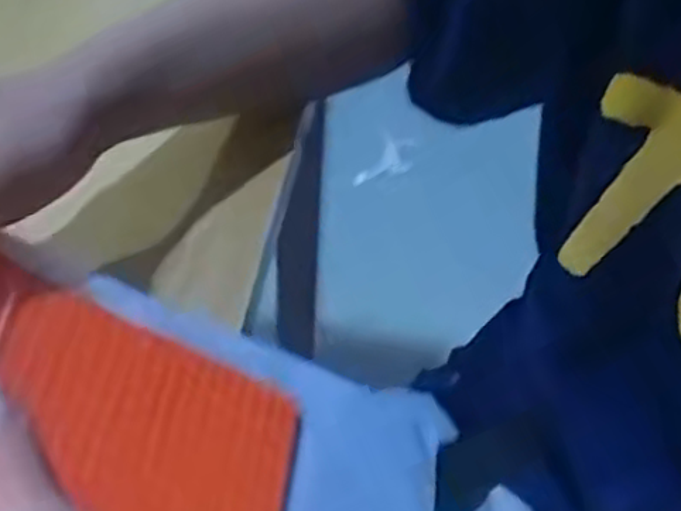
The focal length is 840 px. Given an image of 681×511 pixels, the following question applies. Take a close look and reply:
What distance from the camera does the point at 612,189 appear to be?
0.321 meters

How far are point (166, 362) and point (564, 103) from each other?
0.188 metres

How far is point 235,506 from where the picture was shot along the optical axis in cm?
31.8

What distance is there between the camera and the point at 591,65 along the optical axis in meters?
0.328

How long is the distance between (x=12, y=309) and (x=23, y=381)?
0.028m

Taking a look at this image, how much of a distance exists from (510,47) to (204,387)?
0.192 m

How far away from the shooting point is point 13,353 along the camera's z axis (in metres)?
0.297

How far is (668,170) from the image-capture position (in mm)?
313

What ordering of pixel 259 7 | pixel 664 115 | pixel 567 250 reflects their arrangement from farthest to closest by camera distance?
1. pixel 259 7
2. pixel 567 250
3. pixel 664 115

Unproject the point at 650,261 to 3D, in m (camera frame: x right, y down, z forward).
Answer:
(0.115, 0.003, 0.338)

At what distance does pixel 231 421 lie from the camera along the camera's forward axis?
0.334 metres

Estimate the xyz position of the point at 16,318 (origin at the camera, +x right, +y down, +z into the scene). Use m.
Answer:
(-0.122, 0.023, 0.302)

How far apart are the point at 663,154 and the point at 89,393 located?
0.222 m

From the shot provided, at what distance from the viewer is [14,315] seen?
0.991 ft

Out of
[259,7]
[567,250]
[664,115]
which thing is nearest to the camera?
[664,115]

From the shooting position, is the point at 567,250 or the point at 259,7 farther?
the point at 259,7

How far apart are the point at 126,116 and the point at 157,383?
120 mm

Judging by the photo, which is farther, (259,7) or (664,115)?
(259,7)

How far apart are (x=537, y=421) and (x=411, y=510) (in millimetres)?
71

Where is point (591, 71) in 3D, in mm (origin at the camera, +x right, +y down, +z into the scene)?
(89, -67, 329)

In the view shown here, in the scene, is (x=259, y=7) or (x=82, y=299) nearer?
(x=82, y=299)

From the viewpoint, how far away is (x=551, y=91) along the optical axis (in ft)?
1.174

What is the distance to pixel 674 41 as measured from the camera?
0.975ft
